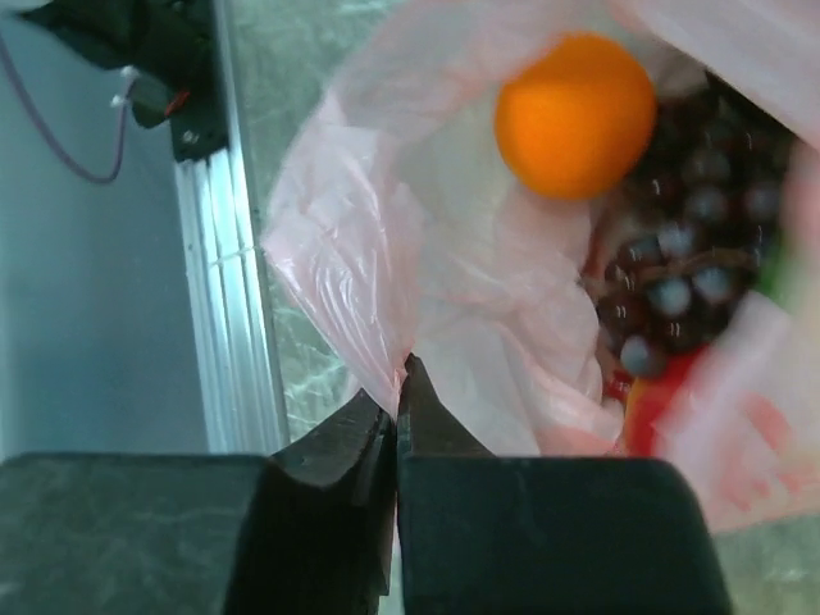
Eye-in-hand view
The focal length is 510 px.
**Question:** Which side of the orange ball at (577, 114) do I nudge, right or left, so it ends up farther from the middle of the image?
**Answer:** left

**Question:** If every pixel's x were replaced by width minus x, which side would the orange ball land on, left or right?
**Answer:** left

